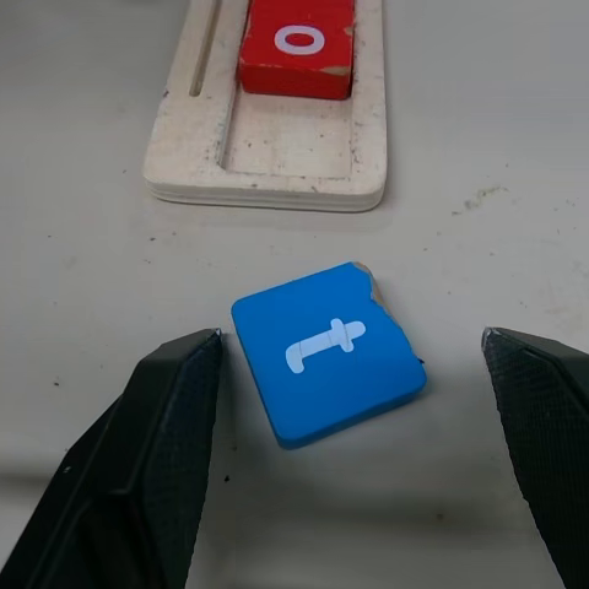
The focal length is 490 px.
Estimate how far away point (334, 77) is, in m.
0.127
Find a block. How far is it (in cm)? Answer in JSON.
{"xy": [296, 52], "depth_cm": 13.0}
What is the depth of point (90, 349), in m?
0.098
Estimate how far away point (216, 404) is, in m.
0.094
